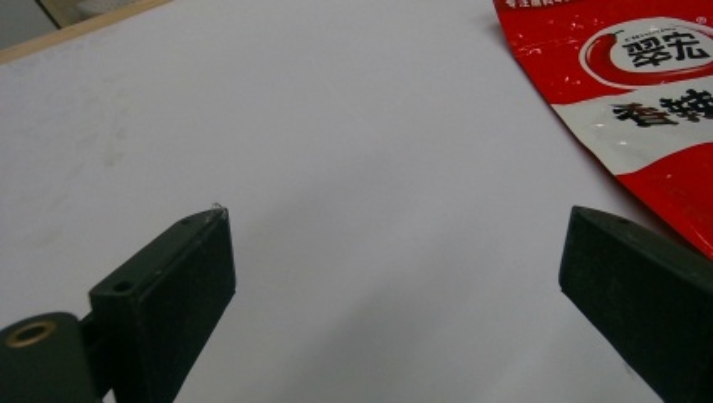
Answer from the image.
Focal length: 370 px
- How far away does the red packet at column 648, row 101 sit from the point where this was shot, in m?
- 0.195 metres.
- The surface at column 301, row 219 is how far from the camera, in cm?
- 17.7 centimetres.
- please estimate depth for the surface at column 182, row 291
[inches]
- 2.8 inches.
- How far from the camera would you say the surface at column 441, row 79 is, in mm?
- 229 millimetres.
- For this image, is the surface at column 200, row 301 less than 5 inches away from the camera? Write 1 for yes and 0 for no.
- 1
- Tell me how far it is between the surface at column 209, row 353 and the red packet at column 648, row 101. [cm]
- 24.9 centimetres.
